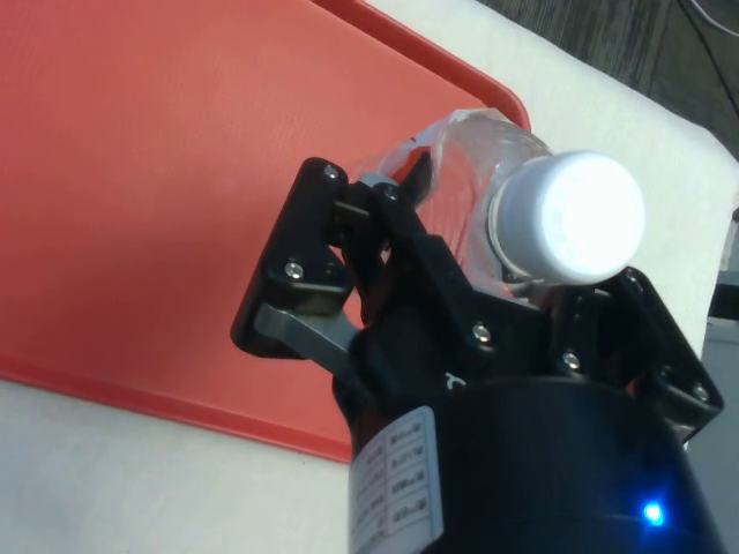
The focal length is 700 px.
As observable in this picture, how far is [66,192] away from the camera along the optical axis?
355mm

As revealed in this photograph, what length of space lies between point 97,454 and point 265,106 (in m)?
0.208

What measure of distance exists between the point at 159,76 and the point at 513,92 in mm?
222

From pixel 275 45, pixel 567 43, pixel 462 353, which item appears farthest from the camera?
pixel 567 43

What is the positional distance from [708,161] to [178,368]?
445mm

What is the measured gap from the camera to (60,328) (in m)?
0.354

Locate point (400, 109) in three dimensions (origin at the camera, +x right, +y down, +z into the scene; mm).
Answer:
(18, -113, 439)

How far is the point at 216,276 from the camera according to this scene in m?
0.389

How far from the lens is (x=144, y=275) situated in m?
0.372

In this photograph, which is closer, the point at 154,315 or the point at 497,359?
the point at 497,359

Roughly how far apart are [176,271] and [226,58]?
0.398 ft

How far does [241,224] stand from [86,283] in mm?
87

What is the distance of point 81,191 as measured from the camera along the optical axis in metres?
0.358

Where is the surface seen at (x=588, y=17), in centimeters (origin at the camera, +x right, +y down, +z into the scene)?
(46.0, -57.7, 150.5)

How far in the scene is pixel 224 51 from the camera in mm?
389

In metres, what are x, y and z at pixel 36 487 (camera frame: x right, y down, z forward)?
(-0.167, 0.099, 0.352)

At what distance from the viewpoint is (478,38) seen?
46.7 cm

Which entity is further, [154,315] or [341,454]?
[341,454]

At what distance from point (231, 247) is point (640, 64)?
1.446m

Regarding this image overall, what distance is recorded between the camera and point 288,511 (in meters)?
0.413

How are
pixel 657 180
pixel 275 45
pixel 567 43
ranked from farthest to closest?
pixel 567 43 → pixel 657 180 → pixel 275 45

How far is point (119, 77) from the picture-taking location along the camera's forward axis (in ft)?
1.196
